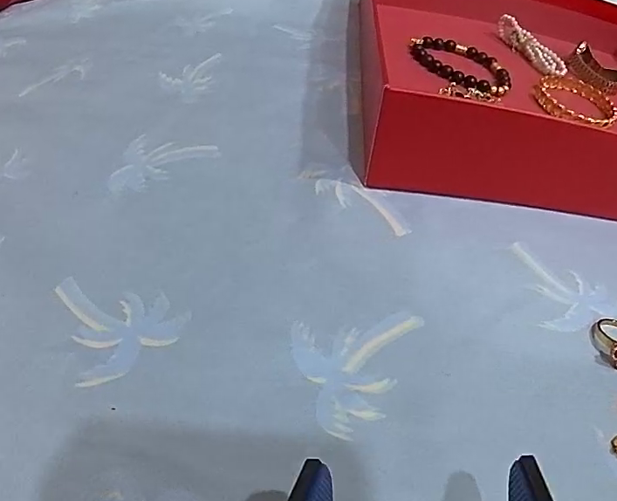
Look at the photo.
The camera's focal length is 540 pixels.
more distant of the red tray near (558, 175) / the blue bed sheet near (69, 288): red tray
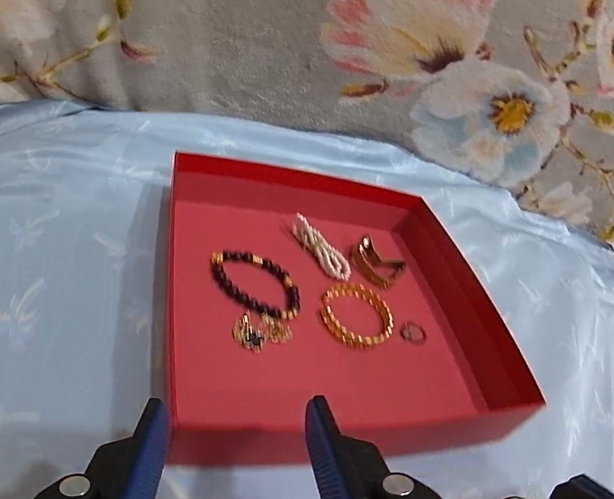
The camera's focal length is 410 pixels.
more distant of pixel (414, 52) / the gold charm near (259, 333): pixel (414, 52)
